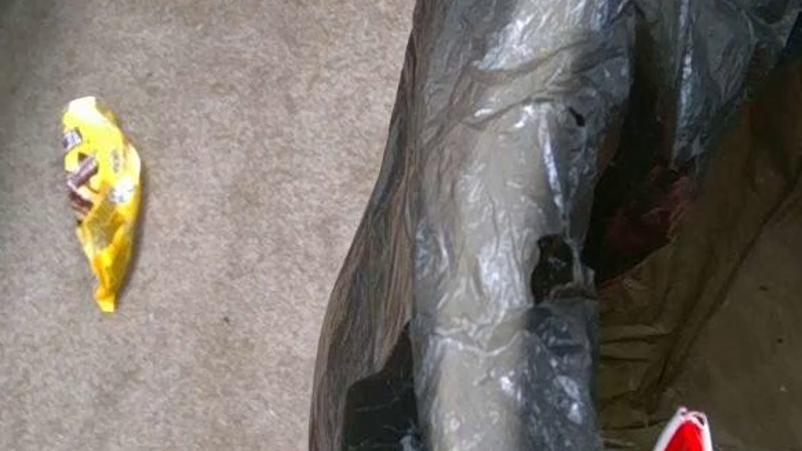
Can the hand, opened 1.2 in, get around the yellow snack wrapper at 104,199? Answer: No.
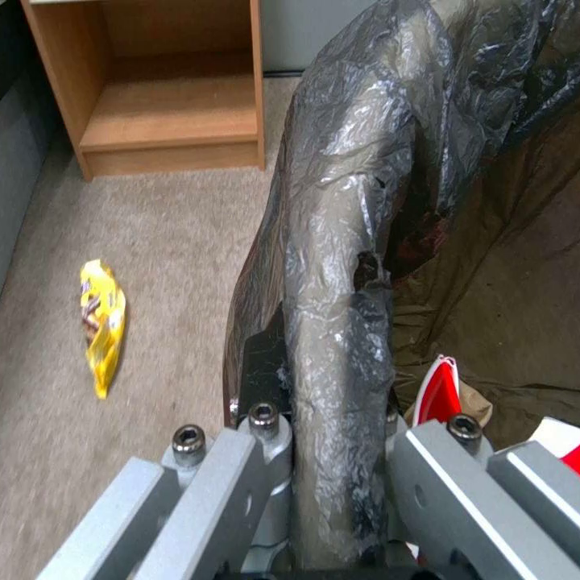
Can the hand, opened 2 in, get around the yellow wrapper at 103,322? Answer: No.
